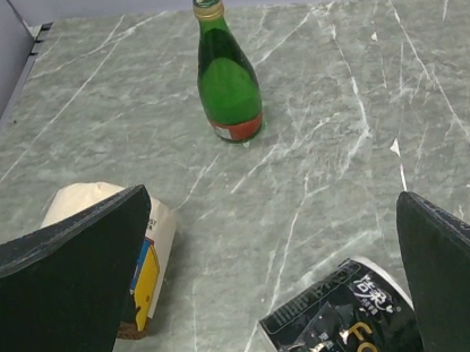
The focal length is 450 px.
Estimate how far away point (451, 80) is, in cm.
57.7
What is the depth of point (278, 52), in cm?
62.8
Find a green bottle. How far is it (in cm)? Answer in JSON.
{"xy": [228, 85], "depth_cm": 46.6}
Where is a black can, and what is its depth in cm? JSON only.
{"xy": [343, 345], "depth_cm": 30.7}
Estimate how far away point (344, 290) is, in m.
0.334
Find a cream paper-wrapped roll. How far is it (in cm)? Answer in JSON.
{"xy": [77, 196], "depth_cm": 38.2}
